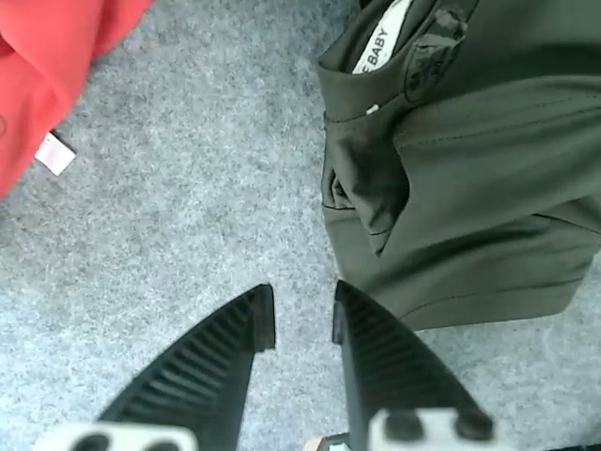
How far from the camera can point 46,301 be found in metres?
0.22

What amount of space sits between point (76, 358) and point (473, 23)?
25.0 centimetres

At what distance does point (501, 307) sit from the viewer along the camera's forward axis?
214 millimetres

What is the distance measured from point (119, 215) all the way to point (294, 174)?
0.279 ft

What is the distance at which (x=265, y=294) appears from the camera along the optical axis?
12.9 centimetres

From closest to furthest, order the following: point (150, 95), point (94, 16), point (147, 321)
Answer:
point (94, 16), point (150, 95), point (147, 321)

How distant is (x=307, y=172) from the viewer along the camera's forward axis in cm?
19.5

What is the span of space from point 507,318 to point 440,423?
164 mm

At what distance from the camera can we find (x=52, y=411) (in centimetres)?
24.8

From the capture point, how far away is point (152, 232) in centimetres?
20.5

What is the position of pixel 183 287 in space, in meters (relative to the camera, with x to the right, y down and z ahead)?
(-0.059, 0.031, 0.217)

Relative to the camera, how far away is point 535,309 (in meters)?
0.21

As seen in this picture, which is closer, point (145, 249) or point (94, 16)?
point (94, 16)

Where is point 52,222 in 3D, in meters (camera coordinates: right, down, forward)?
(-0.117, -0.002, 0.202)

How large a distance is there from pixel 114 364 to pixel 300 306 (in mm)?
109

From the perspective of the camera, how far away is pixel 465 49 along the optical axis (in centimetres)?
16.1

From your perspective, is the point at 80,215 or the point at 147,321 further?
the point at 147,321

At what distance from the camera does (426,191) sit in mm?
178

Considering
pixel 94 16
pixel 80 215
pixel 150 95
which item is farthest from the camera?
pixel 80 215

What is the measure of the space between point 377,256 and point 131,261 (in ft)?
0.40

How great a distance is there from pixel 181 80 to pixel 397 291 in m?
0.14

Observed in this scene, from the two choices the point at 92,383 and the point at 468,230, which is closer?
the point at 468,230

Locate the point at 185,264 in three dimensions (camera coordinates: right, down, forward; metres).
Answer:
(-0.057, 0.019, 0.212)
